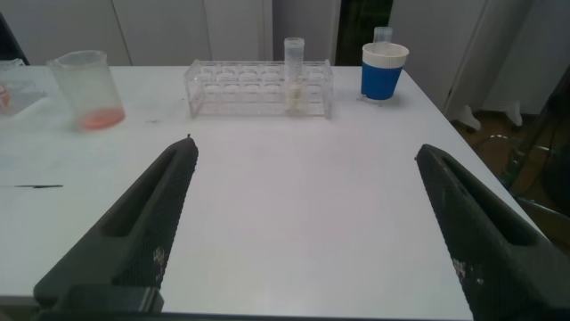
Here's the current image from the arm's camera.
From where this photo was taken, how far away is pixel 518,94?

67.5 inches

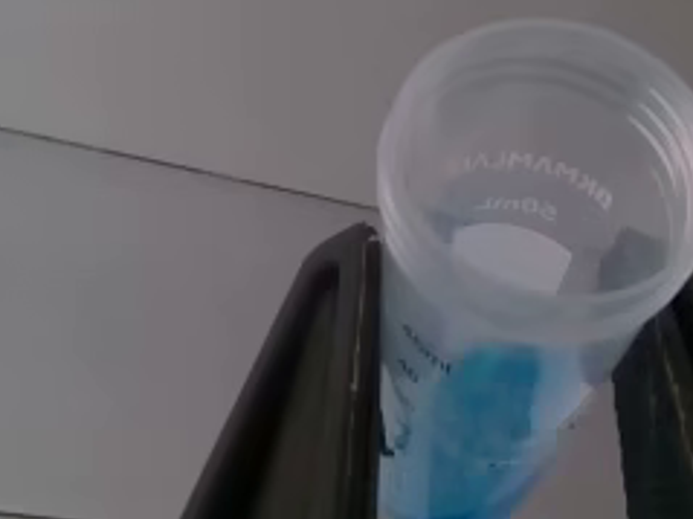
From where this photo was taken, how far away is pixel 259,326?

41.3 inches

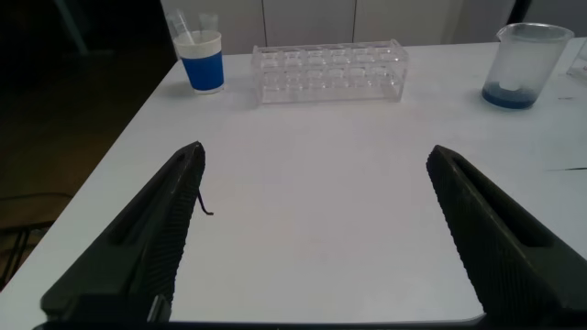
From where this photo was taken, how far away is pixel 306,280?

10.3 inches

